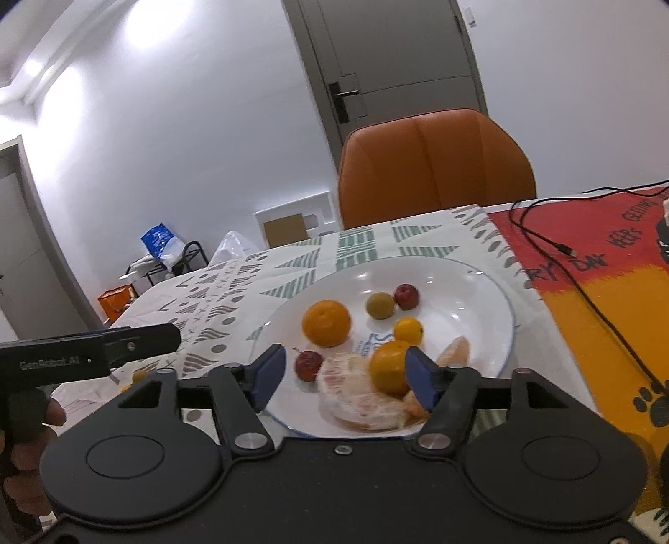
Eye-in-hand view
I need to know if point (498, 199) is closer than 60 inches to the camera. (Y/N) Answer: Y
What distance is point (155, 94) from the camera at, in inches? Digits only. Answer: 57.0
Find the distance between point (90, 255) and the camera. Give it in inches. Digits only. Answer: 81.4
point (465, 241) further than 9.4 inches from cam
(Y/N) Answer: Y
